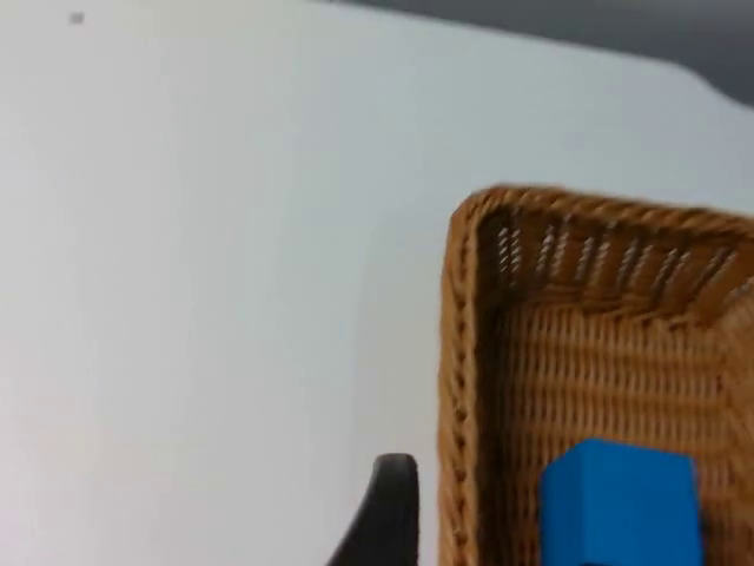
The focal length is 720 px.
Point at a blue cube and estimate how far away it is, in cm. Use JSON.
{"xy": [619, 505], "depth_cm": 32.1}
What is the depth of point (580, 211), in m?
0.378
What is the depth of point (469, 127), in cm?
52.0
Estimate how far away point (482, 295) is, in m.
0.407
